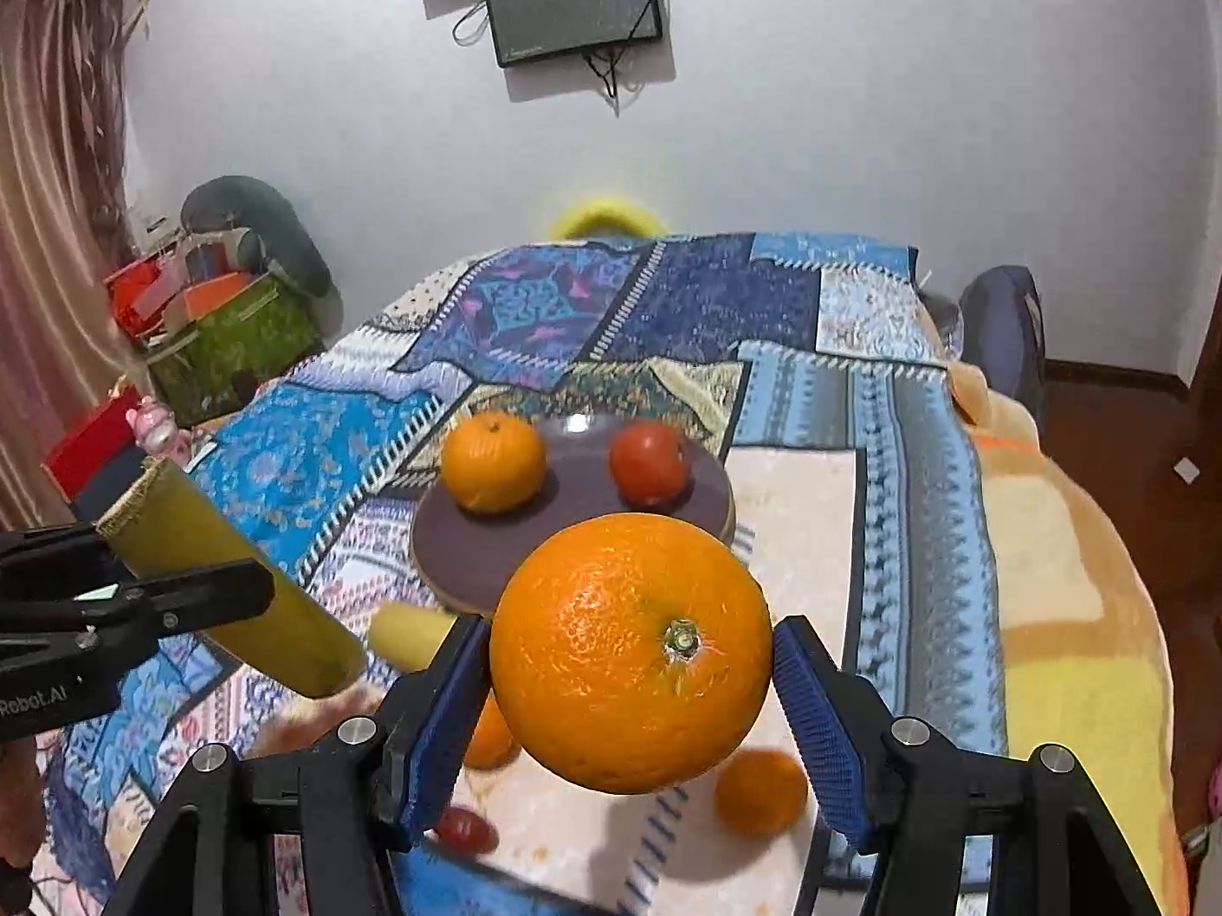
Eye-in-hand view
The large orange is approximately 2.3 inches in width.
In the real scene, the large orange at pixel (x=632, y=654) and the red date at pixel (x=465, y=828) are separated by 5.9 inches, point to point.
